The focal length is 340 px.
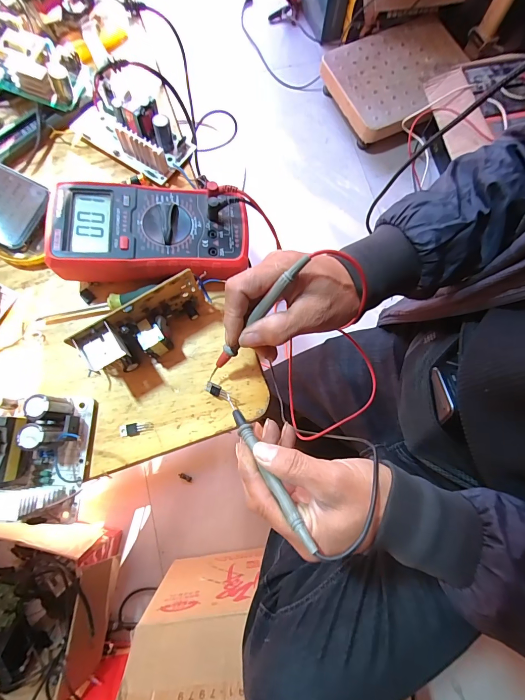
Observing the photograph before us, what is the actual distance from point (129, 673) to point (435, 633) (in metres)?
0.387

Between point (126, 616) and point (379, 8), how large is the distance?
1.747 metres

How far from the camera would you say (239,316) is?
0.903ft

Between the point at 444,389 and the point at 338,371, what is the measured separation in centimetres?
22.9

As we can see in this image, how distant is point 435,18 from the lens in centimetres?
103.6

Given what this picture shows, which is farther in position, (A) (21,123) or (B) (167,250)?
(A) (21,123)

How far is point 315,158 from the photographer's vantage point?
1.044m

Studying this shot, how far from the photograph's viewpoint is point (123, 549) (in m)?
0.785

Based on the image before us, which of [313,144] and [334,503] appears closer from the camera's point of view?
[334,503]

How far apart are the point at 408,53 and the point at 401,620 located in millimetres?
1381

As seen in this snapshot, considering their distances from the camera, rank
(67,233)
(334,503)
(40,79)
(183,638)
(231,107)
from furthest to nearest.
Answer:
(231,107) > (183,638) > (40,79) > (67,233) > (334,503)

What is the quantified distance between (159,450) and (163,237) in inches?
7.82

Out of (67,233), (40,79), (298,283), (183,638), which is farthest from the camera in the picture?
(183,638)

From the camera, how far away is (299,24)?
1091 mm

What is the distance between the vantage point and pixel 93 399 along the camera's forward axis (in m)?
0.323

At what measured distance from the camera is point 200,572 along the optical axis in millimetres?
682

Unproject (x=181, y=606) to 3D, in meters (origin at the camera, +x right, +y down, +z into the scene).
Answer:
(-0.131, 0.416, 0.551)

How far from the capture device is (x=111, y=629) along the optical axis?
0.739m

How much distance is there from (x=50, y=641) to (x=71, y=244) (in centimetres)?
85.4

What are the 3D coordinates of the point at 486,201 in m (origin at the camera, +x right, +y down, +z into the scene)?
(0.197, -0.130, 0.298)

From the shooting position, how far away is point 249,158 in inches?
42.10

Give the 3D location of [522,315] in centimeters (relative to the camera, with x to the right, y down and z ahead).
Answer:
(20.7, -2.7, 26.9)

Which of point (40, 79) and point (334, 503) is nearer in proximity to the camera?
point (334, 503)
